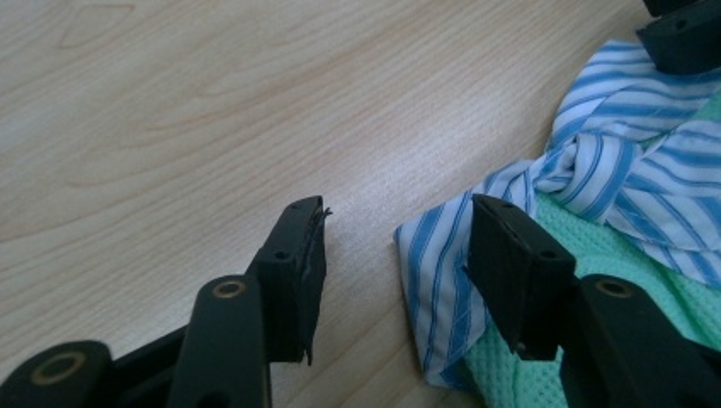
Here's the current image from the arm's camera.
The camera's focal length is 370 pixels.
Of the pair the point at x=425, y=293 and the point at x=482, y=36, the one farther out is the point at x=482, y=36.
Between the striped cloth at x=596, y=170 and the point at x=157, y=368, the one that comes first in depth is the point at x=157, y=368.
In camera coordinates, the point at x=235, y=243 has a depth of 120 mm.
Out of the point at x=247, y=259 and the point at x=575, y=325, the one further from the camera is the point at x=247, y=259.
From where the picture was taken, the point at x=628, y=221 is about 112 mm away.
